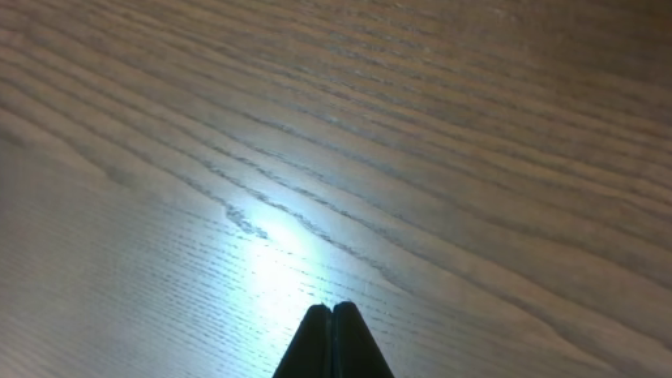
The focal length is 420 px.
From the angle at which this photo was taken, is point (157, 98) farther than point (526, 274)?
Yes

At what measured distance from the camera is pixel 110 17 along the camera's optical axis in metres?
0.225

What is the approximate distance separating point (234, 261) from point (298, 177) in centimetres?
6.5

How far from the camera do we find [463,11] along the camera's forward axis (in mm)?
183

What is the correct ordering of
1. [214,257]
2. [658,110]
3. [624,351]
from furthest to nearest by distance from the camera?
[214,257], [624,351], [658,110]

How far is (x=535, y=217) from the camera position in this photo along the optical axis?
0.197 metres

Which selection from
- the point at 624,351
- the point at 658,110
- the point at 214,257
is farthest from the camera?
the point at 214,257

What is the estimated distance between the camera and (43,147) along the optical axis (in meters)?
0.258

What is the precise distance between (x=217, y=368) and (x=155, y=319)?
0.050 m

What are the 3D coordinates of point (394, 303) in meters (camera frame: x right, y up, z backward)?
(0.031, -0.060, -0.225)

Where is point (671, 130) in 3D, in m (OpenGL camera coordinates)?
(0.138, 0.024, -0.176)

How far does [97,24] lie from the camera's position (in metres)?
0.228

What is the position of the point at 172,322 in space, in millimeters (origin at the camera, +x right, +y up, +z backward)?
(-103, -85, -266)

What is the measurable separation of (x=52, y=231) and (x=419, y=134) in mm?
243

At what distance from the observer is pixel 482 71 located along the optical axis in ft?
0.615

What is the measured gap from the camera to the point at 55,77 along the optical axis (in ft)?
0.797

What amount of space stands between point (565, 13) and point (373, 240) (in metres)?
0.132

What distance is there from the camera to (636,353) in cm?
20.2

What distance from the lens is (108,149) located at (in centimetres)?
24.6

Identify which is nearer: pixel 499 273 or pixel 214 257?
pixel 499 273

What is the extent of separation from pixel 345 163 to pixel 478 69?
75mm

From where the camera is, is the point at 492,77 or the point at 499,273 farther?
the point at 499,273

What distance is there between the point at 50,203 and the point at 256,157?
0.496ft
